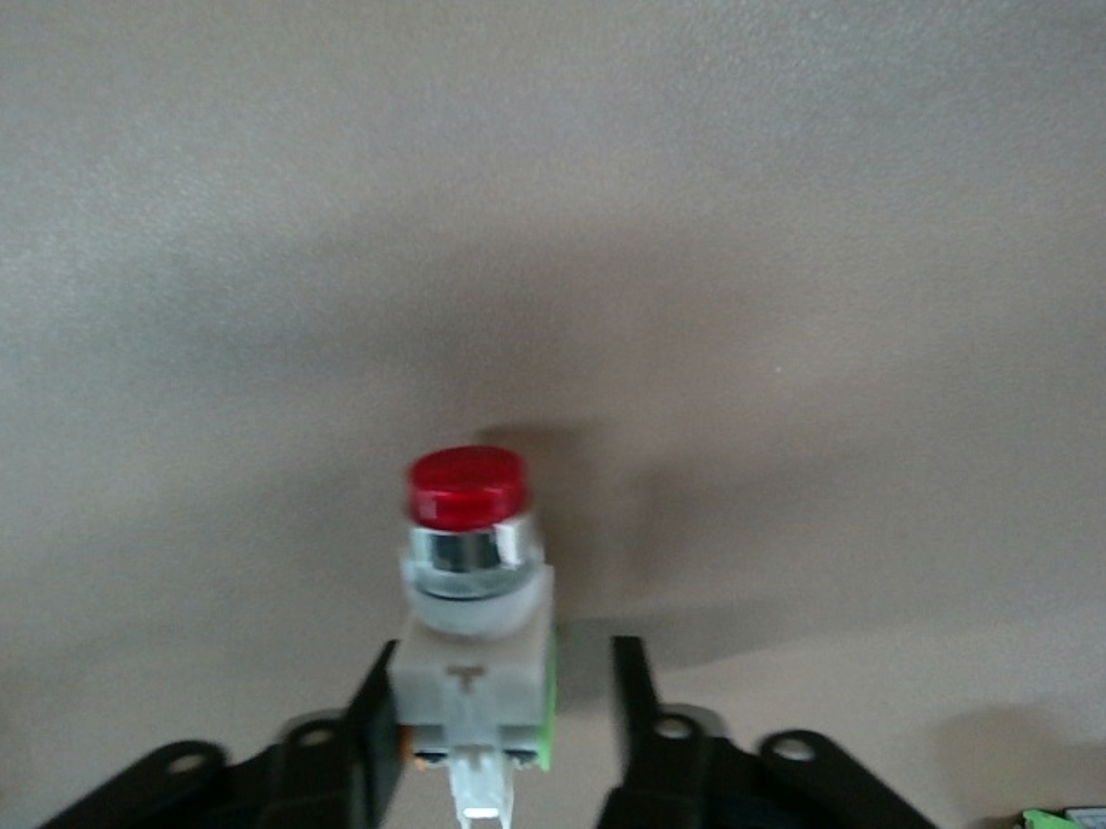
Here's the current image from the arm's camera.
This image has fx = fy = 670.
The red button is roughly 0.022 m across.
